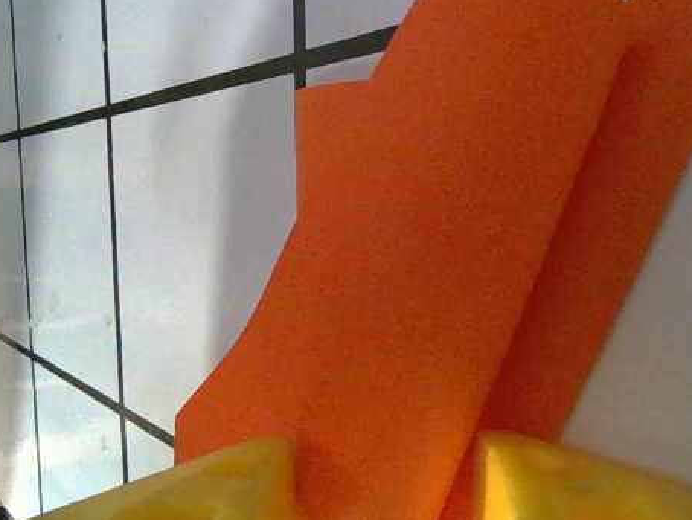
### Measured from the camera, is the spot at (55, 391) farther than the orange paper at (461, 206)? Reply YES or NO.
YES.

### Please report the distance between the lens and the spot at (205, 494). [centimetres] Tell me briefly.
The distance between the lens and the spot at (205, 494) is 7.3 cm.

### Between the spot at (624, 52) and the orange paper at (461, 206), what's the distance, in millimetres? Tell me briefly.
Between the spot at (624, 52) and the orange paper at (461, 206), the distance is 29 mm.

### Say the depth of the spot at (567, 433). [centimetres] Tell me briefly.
The distance between the lens and the spot at (567, 433) is 8.6 cm.

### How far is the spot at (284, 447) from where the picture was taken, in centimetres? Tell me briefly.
The spot at (284, 447) has a depth from the camera of 8.8 cm.

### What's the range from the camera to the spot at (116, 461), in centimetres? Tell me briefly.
From where the picture was taken, the spot at (116, 461) is about 21.6 cm away.

